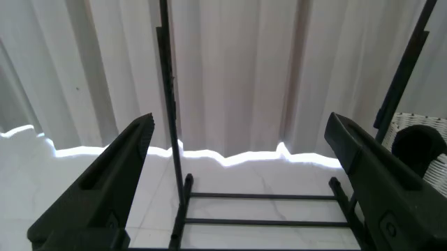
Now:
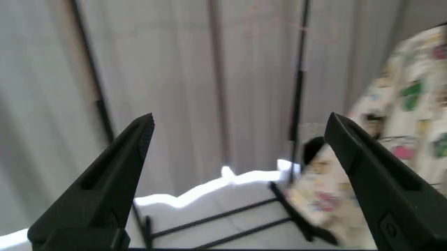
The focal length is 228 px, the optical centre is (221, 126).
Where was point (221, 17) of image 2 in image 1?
out of view
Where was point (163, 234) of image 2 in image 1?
[201, 196]
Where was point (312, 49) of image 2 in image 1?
[443, 17]
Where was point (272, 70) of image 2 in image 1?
[371, 40]
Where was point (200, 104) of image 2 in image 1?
[270, 68]
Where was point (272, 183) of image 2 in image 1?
[335, 181]
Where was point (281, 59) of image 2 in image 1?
[388, 27]
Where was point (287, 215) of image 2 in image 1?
[345, 220]
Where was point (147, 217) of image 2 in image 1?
[188, 176]
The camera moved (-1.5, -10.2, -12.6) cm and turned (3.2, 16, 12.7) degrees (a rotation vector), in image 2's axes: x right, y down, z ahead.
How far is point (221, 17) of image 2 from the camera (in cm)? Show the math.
In image 1: out of view, so can't triangulate
Depth by eye: about 106.3 cm
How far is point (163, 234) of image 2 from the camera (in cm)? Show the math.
In image 1: (201, 196)
Lens distortion: small
With the camera's turn undone = (201, 196) rotated by (-3.2, -16, -12.7) degrees = (152, 225)
Disparity in x = 152 - 163 = -11 px
Pixels from centre = 152 - 221 = -69 px
Depth = (focal length * move right - pixels from centre * move ahead) / disparity = (228 * (-1.5) - (-69) * (-12.6)) / (-11) = (-342 - 869.4) / (-11) = -1211.4 / (-11) = 110.1 cm
